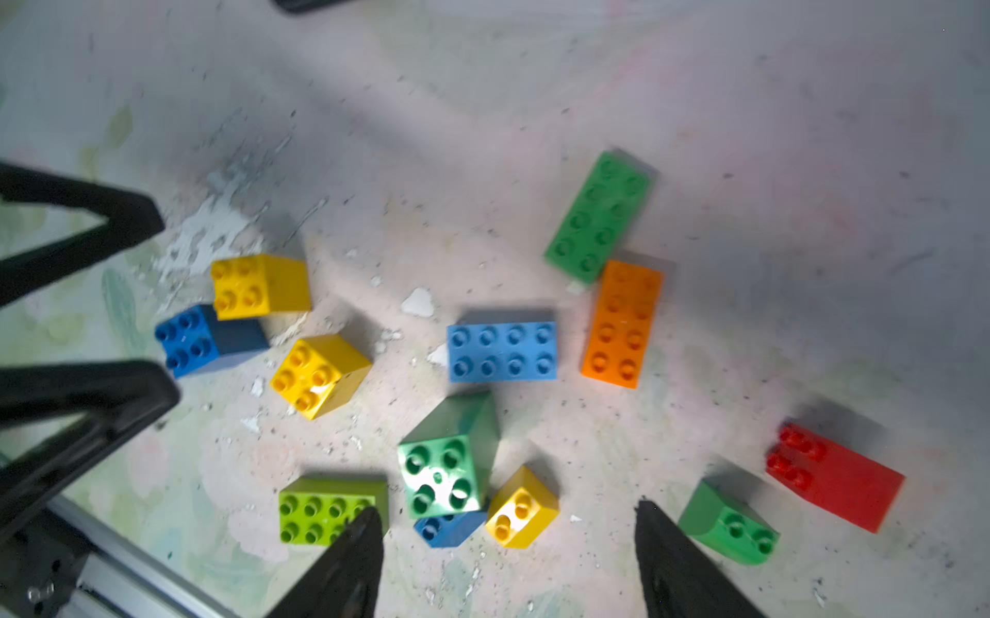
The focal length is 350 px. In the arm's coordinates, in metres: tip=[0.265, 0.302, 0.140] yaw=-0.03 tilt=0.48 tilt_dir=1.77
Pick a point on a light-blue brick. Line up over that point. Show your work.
Light-blue brick: at (503, 352)
Spot straight below the gripper: (525, 405)
Gap right in the picture: about -0.012 m
Gap up in the picture: about 0.034 m
Picture right, in the arm's axes = (cos(yaw), sin(yaw)) = (cos(-0.03), sin(-0.03)) = (1.000, -0.030)
Picture up, in the arm's axes = (-sin(yaw), cos(yaw)) = (0.030, 1.000)
Move = gap right * picture right + gap up * picture up = -0.012 * (1.000, -0.030) + 0.034 * (0.030, 1.000) = (-0.011, 0.034) m
Target = tip + move = (0.265, 0.302) + (-0.011, 0.034) = (0.254, 0.336) m
Length of the move = sqrt((-0.011)^2 + 0.034^2) = 0.036 m
Lined up before the move (within 0.02 m)? 0.036 >= 0.02, so no
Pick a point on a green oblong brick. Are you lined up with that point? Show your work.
Green oblong brick: at (599, 214)
Spot straight below the gripper: (525, 405)
Gap right in the picture: about 0.042 m
Gap up in the picture: about 0.106 m
Picture right, in the arm's axes = (cos(yaw), sin(yaw)) = (cos(-0.03), sin(-0.03)) = (1.000, -0.030)
Picture up, in the arm's axes = (-sin(yaw), cos(yaw)) = (0.030, 1.000)
Move = gap right * picture right + gap up * picture up = 0.042 * (1.000, -0.030) + 0.106 * (0.030, 1.000) = (0.045, 0.105) m
Target = tip + move = (0.265, 0.302) + (0.045, 0.105) = (0.310, 0.407) m
Length of the move = sqrt(0.045^2 + 0.105^2) = 0.114 m
Lined up (within 0.02 m)? 0.114 >= 0.02, so no
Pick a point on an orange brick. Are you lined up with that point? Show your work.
Orange brick: at (622, 323)
Spot straight below the gripper: (525, 405)
Gap right in the picture: about 0.055 m
Gap up in the picture: about 0.050 m
Picture right, in the arm's axes = (cos(yaw), sin(yaw)) = (cos(-0.03), sin(-0.03)) = (1.000, -0.030)
Picture up, in the arm's axes = (-sin(yaw), cos(yaw)) = (0.030, 1.000)
Move = gap right * picture right + gap up * picture up = 0.055 * (1.000, -0.030) + 0.050 * (0.030, 1.000) = (0.057, 0.048) m
Target = tip + move = (0.265, 0.302) + (0.057, 0.048) = (0.322, 0.350) m
Length of the move = sqrt(0.057^2 + 0.048^2) = 0.075 m
Lined up (within 0.02 m)? 0.075 >= 0.02, so no
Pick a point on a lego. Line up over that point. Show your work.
Lego: at (445, 465)
Spot straight below the gripper: (525, 405)
Gap right in the picture: about -0.029 m
Gap up in the picture: about -0.006 m
Picture right, in the arm's axes = (cos(yaw), sin(yaw)) = (cos(-0.03), sin(-0.03)) = (1.000, -0.030)
Picture up, in the arm's axes = (-sin(yaw), cos(yaw)) = (0.030, 1.000)
Move = gap right * picture right + gap up * picture up = -0.029 * (1.000, -0.030) + (-0.006) * (0.030, 1.000) = (-0.029, -0.005) m
Target = tip + move = (0.265, 0.302) + (-0.029, -0.005) = (0.236, 0.297) m
Length of the move = sqrt((-0.029)^2 + (-0.005)^2) = 0.029 m
Lined up before the move (within 0.02 m)? 0.029 >= 0.02, so no
